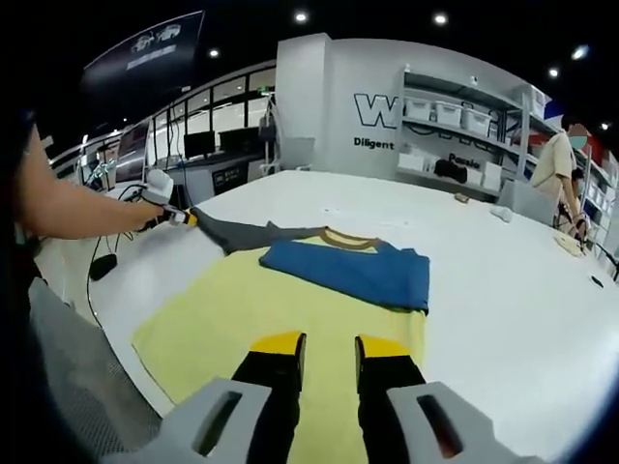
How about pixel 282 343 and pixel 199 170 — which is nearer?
pixel 282 343

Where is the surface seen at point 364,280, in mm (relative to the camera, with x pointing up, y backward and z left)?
(-58, -305, -66)

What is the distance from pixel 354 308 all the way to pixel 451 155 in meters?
2.697

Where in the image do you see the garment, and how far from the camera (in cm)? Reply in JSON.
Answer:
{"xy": [350, 269], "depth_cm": 33.0}

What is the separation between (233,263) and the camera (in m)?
0.339

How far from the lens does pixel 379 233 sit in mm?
468

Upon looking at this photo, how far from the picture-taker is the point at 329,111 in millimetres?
2312

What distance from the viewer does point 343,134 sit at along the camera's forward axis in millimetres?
2430

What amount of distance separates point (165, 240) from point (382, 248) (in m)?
0.524

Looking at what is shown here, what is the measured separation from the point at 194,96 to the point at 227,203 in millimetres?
4918

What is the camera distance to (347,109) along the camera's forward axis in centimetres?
224.5

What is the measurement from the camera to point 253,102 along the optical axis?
2.947 meters

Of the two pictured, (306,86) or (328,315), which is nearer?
(328,315)

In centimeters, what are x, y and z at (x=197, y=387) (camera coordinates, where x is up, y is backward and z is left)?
(-15.3, -14.6, 13.1)

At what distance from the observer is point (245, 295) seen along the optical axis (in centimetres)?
27.8

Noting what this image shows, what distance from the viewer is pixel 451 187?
6.945ft

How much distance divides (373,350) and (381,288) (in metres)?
0.210

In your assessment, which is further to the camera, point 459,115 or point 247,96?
point 247,96

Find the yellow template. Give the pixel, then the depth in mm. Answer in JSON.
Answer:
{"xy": [251, 319], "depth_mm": 240}
